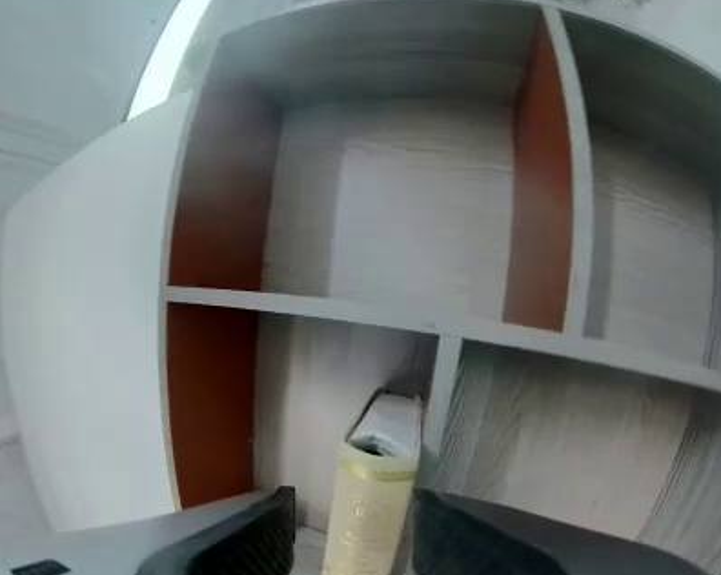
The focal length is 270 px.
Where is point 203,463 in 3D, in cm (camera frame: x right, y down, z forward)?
(-16.8, 17.6, 22.3)

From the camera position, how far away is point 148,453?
14.95 inches

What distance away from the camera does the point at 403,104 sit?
11.84 inches

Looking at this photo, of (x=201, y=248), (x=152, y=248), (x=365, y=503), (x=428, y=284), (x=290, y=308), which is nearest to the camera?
(x=365, y=503)

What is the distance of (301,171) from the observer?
12.72 inches

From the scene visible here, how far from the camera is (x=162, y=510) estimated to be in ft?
1.213

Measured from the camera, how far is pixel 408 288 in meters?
0.283

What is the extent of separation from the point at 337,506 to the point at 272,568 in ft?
0.229

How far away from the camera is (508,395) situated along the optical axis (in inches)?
9.82

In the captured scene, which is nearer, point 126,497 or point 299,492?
point 299,492

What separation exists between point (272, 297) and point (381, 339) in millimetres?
149

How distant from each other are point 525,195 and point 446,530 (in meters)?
0.255

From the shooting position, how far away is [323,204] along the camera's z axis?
1.027ft

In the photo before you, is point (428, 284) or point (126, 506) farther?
point (126, 506)

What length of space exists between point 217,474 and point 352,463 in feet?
0.772

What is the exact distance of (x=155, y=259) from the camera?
39.0 centimetres

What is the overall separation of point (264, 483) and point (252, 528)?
0.337 m

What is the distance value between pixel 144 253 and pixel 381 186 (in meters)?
0.394

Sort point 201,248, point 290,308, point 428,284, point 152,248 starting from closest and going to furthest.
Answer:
1. point 290,308
2. point 201,248
3. point 428,284
4. point 152,248

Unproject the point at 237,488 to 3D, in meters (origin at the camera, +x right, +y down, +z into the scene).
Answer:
(-0.163, 0.254, 0.275)

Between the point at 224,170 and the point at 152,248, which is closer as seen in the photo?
the point at 224,170

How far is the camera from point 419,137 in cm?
29.3

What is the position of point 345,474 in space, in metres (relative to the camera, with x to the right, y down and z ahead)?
(-0.008, 0.096, 0.120)
